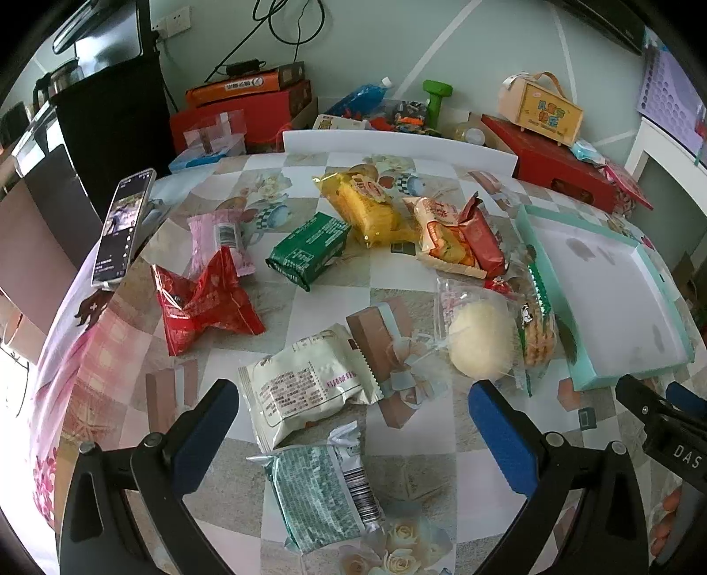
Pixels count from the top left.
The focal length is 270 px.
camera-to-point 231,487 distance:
0.133 m
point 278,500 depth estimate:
0.111 m
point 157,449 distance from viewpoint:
0.055 m
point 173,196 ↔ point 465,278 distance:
0.412 m
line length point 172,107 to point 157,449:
0.900 m
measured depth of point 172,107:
0.503 m
